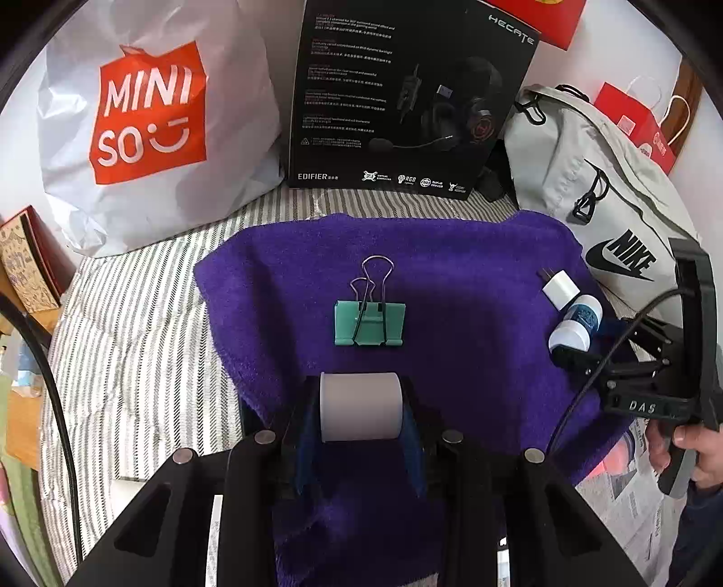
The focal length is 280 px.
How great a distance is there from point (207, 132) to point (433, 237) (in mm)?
175

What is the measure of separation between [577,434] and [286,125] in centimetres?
35.9

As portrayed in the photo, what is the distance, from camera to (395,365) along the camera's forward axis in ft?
0.538

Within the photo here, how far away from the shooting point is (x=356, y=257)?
0.619ft

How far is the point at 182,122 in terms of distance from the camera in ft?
0.342

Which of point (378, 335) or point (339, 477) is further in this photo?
point (378, 335)

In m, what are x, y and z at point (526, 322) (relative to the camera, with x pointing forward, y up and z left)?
(0.202, -0.007, -0.142)

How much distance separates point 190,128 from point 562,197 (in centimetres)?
34.3

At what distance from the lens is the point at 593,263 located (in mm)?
248

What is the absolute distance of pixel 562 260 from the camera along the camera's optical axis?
236mm

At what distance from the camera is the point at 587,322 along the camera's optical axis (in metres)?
0.169

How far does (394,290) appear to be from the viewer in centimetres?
19.4

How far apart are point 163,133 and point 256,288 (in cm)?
11.3

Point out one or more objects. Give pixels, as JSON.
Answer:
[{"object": "dark sleeve", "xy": [694, 528]}]

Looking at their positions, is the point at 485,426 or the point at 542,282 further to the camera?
the point at 542,282

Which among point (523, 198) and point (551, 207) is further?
point (523, 198)

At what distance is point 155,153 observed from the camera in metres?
0.112

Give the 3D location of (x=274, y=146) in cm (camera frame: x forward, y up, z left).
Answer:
(20.9, 15.1, 7.5)
